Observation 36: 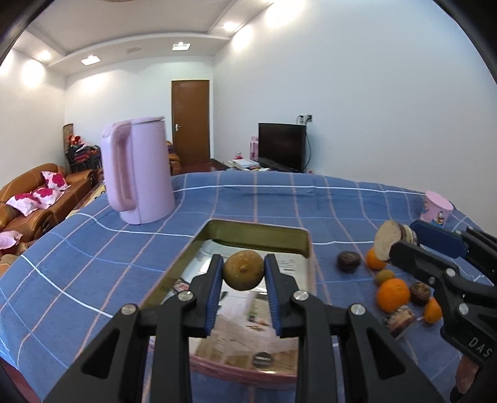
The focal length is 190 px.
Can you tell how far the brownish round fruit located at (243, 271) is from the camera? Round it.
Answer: 0.1 m
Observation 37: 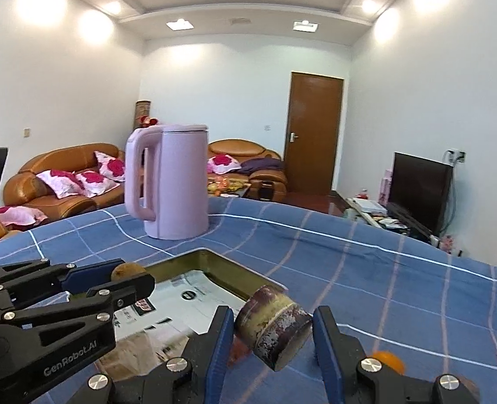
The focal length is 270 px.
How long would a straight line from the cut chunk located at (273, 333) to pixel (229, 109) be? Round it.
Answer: 4.4 m
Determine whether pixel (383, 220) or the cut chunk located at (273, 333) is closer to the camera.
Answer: the cut chunk located at (273, 333)
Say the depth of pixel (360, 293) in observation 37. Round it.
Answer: 0.3 m
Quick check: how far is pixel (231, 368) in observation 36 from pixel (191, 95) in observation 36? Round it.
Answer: 4.5 m
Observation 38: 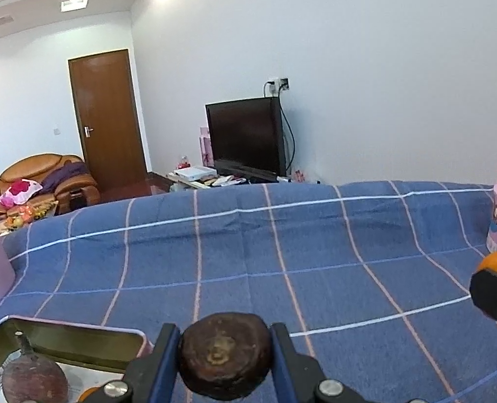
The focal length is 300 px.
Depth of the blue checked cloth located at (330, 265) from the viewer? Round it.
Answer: 0.3 m
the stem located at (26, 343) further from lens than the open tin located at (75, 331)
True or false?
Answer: false
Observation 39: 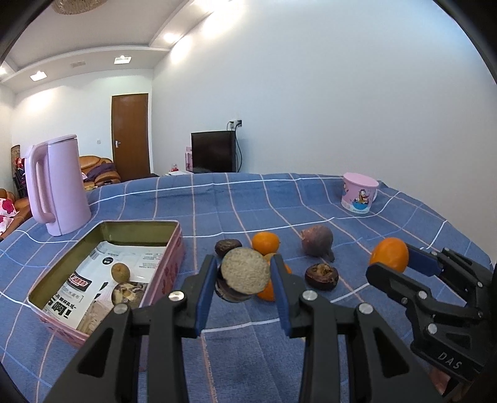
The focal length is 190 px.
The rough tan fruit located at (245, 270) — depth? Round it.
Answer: 0.1 m
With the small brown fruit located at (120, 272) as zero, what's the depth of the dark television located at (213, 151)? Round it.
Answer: 1.7 m
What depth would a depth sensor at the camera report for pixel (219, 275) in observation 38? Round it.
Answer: 0.3 m
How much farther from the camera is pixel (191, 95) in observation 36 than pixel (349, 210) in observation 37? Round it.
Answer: 1.1 m
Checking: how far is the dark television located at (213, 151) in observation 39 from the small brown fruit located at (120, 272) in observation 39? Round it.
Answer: 1.8 m
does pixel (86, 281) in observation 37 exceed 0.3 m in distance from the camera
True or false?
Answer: false
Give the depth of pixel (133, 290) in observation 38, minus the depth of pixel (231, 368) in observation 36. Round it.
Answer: 0.2 m
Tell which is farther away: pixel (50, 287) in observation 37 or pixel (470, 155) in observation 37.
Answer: pixel (470, 155) in observation 37
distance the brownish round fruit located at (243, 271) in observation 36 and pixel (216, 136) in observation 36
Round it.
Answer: 4.2 m
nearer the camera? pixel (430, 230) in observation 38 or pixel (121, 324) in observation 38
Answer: pixel (121, 324) in observation 38
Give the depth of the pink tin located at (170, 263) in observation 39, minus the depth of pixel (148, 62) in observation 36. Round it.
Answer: -2.6 m
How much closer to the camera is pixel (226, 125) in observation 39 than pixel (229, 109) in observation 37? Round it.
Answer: 2.4 m
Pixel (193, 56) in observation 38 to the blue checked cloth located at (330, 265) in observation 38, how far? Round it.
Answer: 2.6 m
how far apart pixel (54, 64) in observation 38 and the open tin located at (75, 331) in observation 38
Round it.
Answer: 4.4 m
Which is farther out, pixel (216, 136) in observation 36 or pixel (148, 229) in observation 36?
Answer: pixel (216, 136) in observation 36
